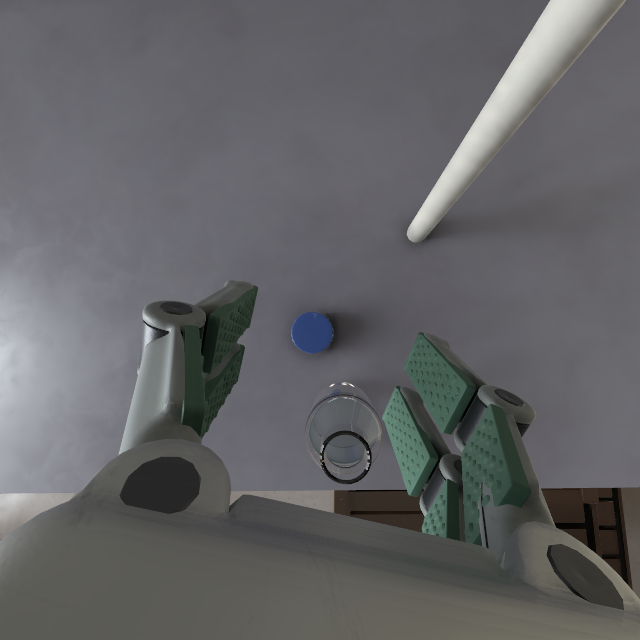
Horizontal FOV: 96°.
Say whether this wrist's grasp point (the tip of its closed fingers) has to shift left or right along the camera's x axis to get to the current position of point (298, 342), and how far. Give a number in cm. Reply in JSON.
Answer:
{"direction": "left", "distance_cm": 2.6}

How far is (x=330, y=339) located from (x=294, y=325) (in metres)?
0.04

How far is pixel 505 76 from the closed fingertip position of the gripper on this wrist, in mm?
175

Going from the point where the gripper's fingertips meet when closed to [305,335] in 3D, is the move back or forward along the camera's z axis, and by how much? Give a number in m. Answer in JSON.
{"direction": "forward", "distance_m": 0.196}

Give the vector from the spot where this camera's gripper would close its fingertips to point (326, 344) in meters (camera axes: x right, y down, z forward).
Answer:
(0.005, 0.005, 0.194)

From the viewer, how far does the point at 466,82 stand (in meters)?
0.36

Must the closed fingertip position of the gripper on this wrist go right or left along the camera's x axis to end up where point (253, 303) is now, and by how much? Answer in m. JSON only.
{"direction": "left", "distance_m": 0.032}

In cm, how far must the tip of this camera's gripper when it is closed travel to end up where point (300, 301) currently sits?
23.2

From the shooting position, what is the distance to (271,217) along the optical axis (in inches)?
14.33

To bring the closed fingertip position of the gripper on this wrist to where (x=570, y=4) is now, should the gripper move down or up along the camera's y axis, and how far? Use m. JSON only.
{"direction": "up", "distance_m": 0.141}

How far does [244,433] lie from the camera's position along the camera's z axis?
344 mm

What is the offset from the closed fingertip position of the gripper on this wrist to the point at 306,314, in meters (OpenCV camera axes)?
(-0.017, -0.028, 0.198)

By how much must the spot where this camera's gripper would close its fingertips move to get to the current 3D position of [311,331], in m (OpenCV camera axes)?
(-0.012, -0.009, 0.196)

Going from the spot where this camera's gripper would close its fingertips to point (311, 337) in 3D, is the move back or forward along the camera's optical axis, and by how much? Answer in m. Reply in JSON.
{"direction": "forward", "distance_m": 0.196}

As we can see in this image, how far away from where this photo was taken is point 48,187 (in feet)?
1.26

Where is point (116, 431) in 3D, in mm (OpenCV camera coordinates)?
(-250, 137, 353)

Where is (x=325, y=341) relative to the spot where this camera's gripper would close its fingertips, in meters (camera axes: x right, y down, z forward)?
(0.004, 0.002, 0.194)

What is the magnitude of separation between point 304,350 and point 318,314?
1.71 inches

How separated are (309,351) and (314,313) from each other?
0.04m

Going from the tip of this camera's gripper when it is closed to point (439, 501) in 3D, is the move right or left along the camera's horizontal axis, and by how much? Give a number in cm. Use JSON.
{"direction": "right", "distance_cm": 3.5}
